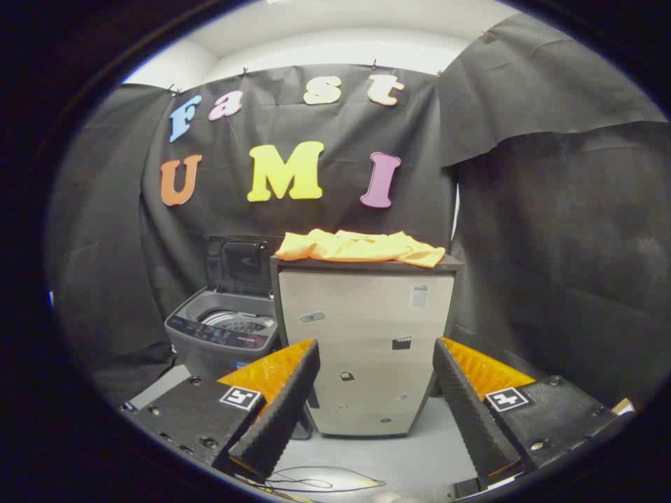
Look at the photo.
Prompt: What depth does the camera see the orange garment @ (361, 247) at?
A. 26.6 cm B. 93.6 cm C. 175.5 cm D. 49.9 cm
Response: D.

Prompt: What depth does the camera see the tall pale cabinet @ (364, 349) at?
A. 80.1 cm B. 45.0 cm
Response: B.

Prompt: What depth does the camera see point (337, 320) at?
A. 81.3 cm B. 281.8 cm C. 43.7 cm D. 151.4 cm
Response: C.

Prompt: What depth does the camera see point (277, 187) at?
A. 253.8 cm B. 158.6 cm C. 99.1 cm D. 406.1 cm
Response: C.

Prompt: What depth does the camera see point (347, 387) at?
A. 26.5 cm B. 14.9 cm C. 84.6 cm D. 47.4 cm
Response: D.

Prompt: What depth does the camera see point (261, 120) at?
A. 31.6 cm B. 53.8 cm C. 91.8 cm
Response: C.

